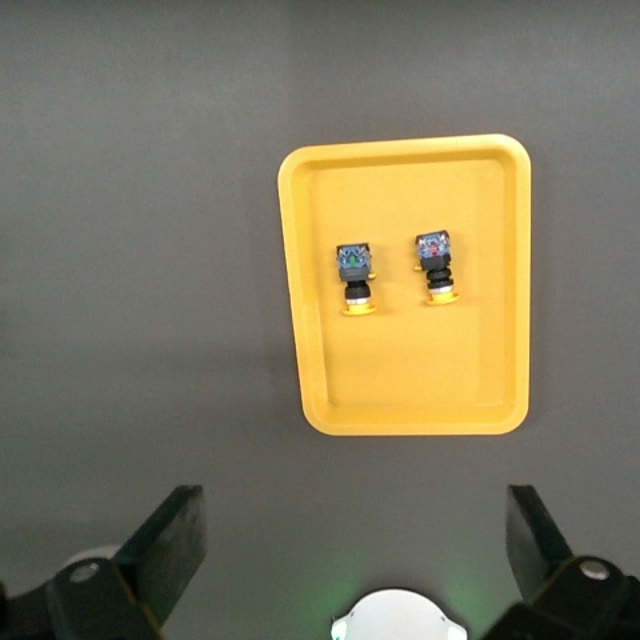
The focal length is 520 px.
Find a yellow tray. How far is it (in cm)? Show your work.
Pixel: (410, 387)
Edges: (403, 140), (411, 434)
Size in the image = sqrt((411 - 403)^2 + (434 - 140)^2) = 294 px
Physical size: about 33.3 cm
Distance from the camera = focal length * physical size / size in the image = 520 * 33.3 / 294 = 58.9 cm
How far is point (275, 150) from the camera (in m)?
0.572
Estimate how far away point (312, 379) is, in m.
0.614
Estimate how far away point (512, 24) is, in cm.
51.3
